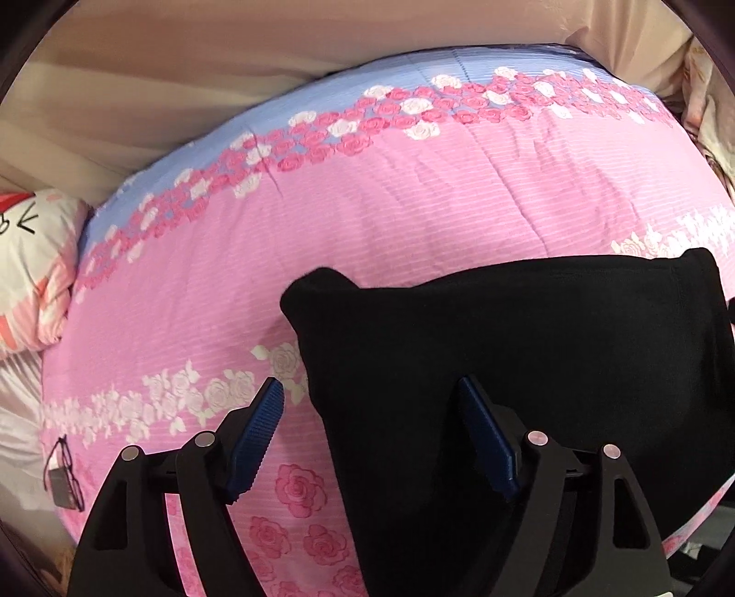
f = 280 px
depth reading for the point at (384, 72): 306 mm
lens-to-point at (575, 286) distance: 143 mm
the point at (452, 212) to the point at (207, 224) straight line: 250 mm
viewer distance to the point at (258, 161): 288 mm
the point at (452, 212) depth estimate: 208 mm
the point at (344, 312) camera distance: 163 mm
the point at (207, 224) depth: 266 mm
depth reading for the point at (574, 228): 181 mm
